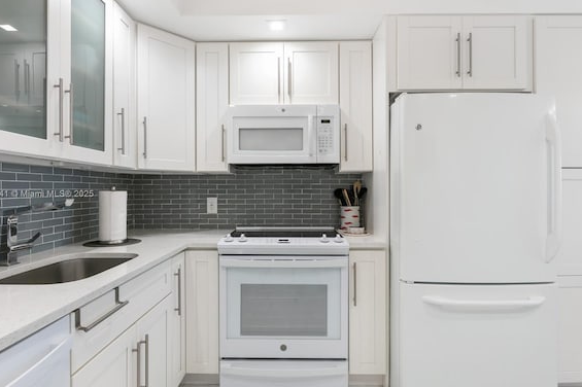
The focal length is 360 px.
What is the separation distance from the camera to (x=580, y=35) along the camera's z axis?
6.72 ft

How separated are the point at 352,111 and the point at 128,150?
1422mm

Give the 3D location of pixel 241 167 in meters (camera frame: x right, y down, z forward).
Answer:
(-0.37, -0.19, 2.64)

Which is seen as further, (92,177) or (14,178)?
(92,177)

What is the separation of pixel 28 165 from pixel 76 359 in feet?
3.63

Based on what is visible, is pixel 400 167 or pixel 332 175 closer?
pixel 400 167

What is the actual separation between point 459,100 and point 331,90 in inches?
33.9

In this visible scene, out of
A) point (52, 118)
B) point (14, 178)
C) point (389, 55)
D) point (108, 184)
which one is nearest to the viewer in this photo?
point (52, 118)

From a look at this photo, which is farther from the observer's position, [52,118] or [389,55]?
[389,55]

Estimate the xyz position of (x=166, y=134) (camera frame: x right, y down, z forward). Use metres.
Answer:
(-0.80, -0.38, 2.30)

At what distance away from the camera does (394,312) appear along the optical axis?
1999mm

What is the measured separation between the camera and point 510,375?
5.99 ft

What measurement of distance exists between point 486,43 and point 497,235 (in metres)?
1.10

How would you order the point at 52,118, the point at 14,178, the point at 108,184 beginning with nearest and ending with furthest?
the point at 52,118 < the point at 14,178 < the point at 108,184

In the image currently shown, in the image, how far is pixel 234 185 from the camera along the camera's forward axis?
2.73m

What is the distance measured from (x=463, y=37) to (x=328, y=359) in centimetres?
200

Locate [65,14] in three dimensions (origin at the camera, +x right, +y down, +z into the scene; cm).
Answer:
(-91, -72, 144)

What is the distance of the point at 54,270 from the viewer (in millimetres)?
1644

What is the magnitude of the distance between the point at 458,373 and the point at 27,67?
7.58ft

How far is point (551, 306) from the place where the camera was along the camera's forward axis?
1827 millimetres

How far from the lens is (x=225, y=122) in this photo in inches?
95.4

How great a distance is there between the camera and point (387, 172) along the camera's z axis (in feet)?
6.64

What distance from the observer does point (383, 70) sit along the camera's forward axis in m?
2.10
